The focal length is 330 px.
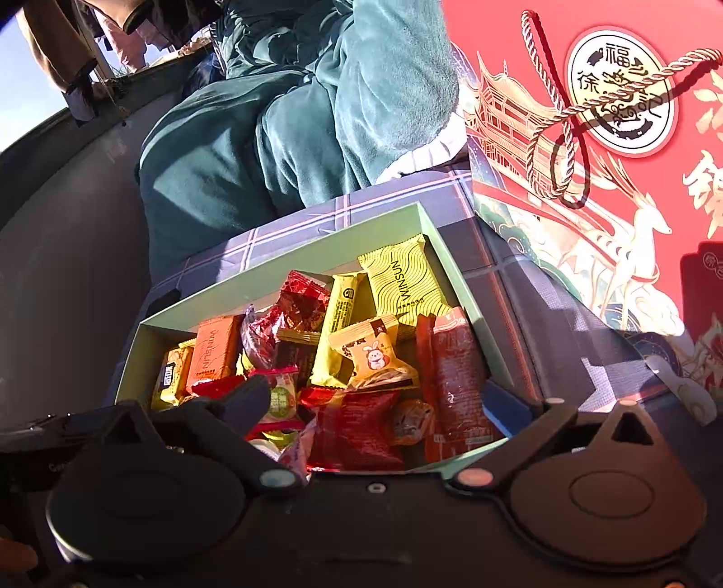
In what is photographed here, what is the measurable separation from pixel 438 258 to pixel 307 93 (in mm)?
434

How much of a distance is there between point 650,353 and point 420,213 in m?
0.24

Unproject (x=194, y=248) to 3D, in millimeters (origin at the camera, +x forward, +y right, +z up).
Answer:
(546, -328, 87)

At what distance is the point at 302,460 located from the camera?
0.19m

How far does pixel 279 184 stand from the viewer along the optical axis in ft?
1.96

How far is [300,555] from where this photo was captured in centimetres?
3.8

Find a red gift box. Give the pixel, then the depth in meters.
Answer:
(610, 181), 0.165 meters

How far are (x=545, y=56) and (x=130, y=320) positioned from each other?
52.28 inches

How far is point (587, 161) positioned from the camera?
175 mm

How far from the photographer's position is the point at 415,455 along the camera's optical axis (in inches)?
8.28

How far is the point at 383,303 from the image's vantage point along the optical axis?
0.29 meters

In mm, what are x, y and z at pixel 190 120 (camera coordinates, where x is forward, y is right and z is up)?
(555, -387, 367)

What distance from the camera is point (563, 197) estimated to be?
21.5cm

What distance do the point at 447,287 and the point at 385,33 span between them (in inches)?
12.13

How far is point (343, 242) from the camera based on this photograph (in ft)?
1.11

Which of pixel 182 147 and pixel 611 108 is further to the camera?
pixel 182 147

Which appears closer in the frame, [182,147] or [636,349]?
[636,349]
